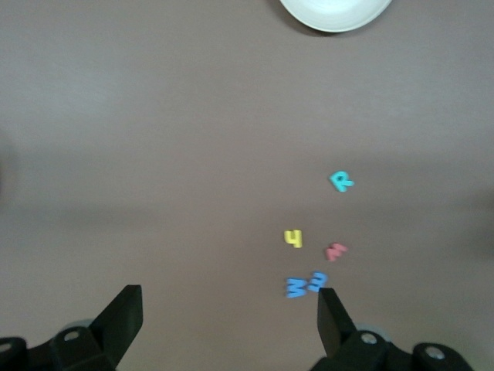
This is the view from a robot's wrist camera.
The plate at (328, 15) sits 44.9 centimetres from the gripper's fingertips.
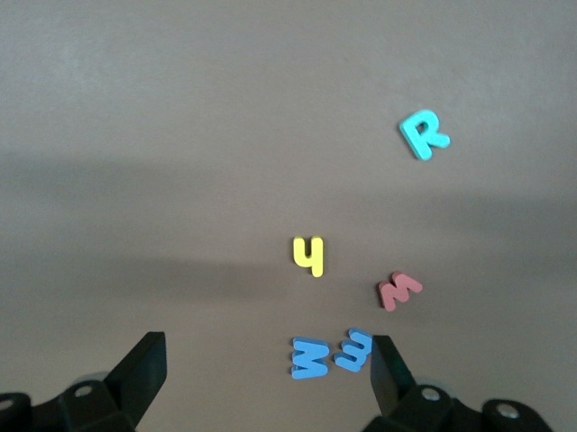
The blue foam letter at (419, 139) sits 19.0 centimetres from the gripper's fingertips.
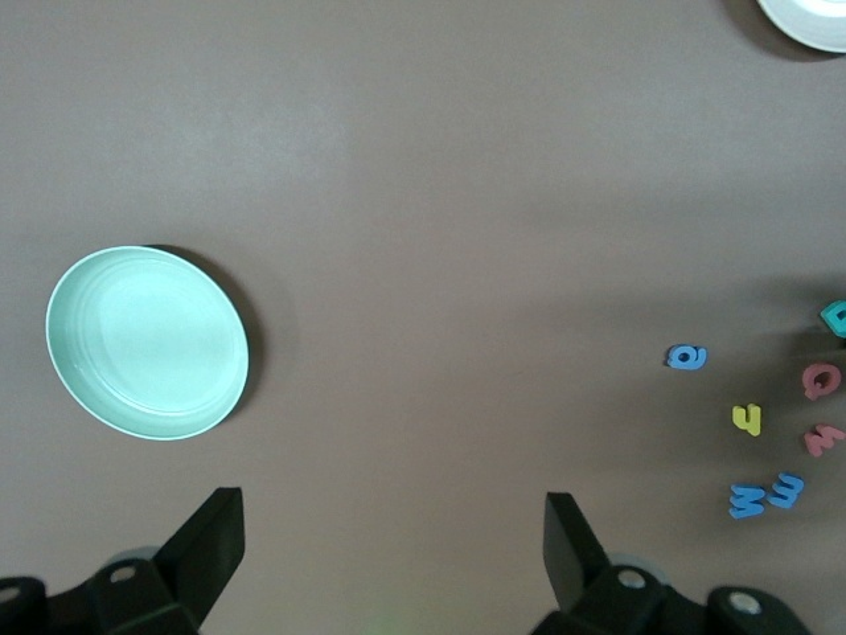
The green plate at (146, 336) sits 44.6 centimetres from the gripper's fingertips.
